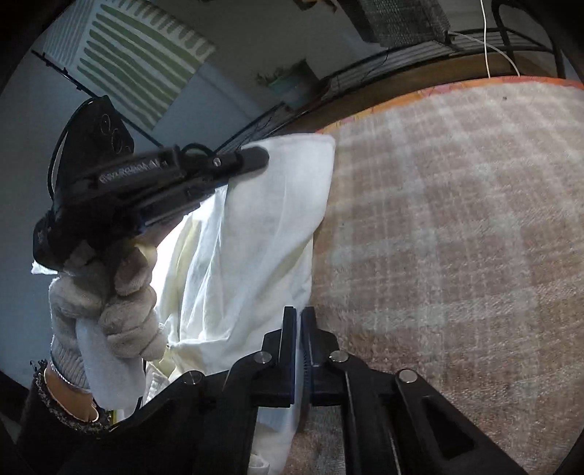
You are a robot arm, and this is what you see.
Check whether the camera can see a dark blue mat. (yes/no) no
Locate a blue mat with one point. can't see any blue mat
What's the depth of the spot at (372,347) in this frame? No need to be exact. Don't use digits. nine centimetres
